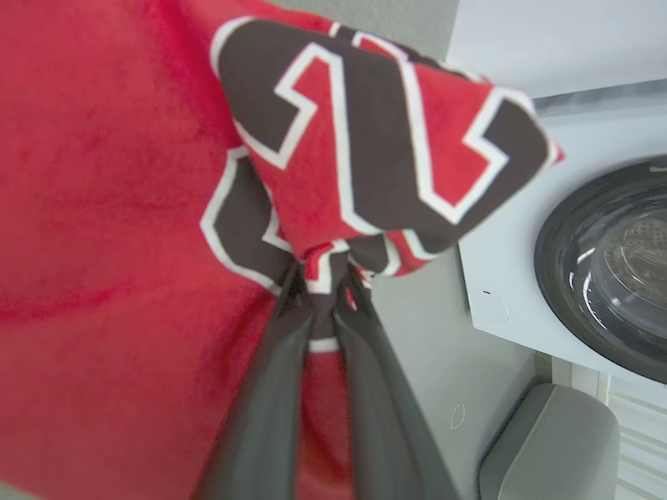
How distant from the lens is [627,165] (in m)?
0.54

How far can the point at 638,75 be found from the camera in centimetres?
65.2

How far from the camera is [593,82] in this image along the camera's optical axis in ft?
2.30

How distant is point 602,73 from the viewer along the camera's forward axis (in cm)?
67.3

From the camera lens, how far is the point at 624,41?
585 mm

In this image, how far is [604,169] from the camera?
55.9 cm

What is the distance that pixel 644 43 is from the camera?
0.58 metres

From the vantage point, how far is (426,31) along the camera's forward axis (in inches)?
9.04

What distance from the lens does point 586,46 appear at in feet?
2.03

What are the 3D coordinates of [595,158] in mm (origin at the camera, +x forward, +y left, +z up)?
(555, -421, 148)
